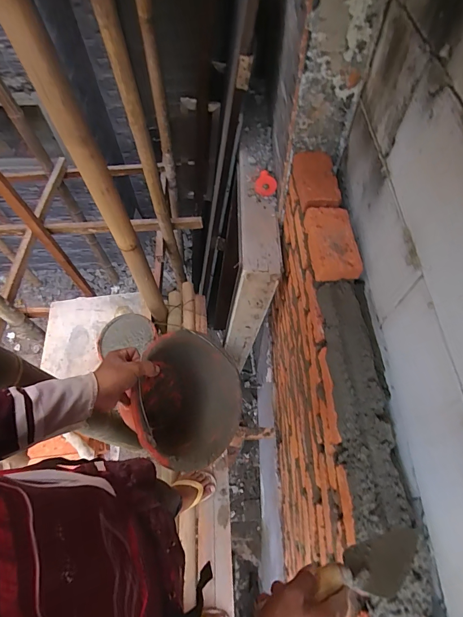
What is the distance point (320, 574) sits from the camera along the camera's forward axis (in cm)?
42.1

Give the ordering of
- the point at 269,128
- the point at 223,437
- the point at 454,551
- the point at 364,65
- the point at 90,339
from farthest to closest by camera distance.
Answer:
the point at 90,339 > the point at 269,128 > the point at 364,65 > the point at 223,437 > the point at 454,551

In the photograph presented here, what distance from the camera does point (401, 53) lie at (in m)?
0.660

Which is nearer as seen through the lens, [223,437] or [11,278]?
[223,437]

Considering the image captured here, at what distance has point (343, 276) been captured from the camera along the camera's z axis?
798 mm

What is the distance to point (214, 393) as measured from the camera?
2.364 ft

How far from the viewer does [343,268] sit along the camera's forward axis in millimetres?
784

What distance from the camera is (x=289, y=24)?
91.4 centimetres

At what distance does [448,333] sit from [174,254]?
1835mm

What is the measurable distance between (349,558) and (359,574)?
25mm

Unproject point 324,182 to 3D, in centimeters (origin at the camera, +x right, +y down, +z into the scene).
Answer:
(25.9, -35.1, 93.5)

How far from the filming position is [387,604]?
1.737ft

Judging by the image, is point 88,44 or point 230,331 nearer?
point 230,331

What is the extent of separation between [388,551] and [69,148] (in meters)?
1.060

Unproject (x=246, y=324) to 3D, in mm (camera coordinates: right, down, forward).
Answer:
(66, 69, 1490)

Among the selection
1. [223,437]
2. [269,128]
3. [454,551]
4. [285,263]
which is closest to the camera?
[454,551]

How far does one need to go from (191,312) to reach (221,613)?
1.165 metres

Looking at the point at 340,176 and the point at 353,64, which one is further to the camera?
the point at 340,176

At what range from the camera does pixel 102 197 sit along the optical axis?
1.033 metres

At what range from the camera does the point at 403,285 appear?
0.665 metres

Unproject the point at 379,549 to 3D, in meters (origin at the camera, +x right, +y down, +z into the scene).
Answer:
(0.213, 0.347, 0.484)

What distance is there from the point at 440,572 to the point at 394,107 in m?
0.850

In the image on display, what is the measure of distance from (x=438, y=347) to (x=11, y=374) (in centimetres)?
68.0
